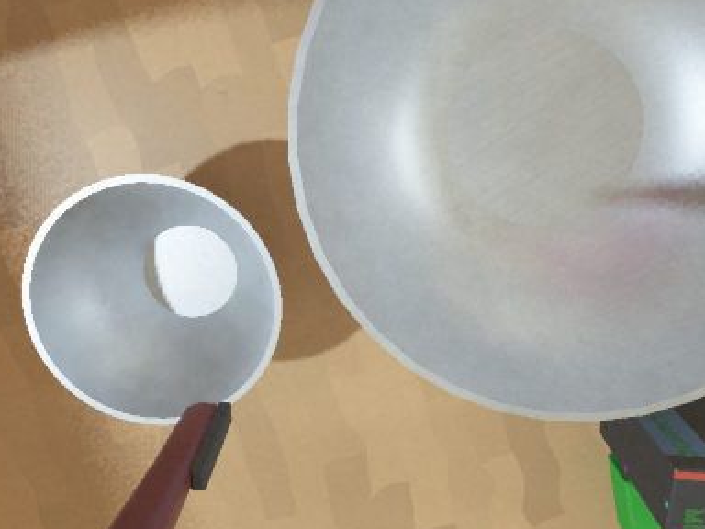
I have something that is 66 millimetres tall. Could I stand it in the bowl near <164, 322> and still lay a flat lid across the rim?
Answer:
No.
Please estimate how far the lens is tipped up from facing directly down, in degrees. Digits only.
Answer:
16
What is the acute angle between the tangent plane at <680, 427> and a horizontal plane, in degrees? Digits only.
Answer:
90
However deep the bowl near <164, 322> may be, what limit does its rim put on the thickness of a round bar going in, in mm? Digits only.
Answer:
86
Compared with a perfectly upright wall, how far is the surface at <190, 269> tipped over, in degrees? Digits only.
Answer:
90
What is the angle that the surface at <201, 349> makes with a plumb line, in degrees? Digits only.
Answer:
35
